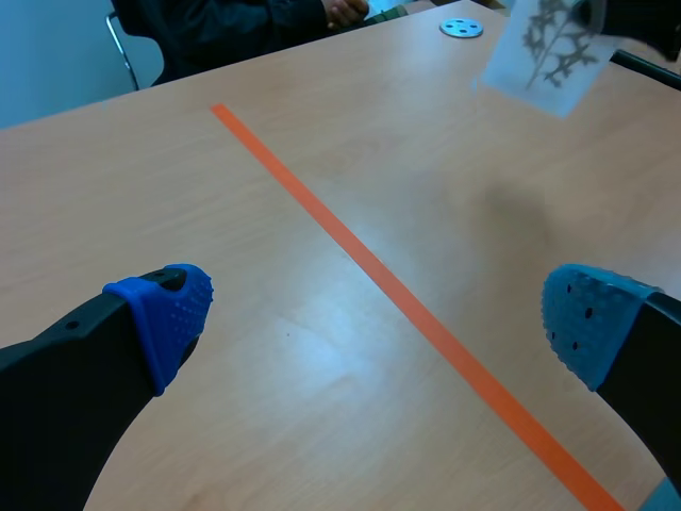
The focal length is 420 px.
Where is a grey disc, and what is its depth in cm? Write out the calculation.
Location: (458, 27)
Edges: (441, 28), (482, 28)
Span in the image = 482 − 441 = 41 px
Physical span ≈ 6.9 cm
Distance = focal length × physical span / span in the image = 420 × 6.9 / 41 = 70.7 cm
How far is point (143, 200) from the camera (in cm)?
42.5
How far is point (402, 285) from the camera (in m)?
0.368
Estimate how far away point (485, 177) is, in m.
0.462
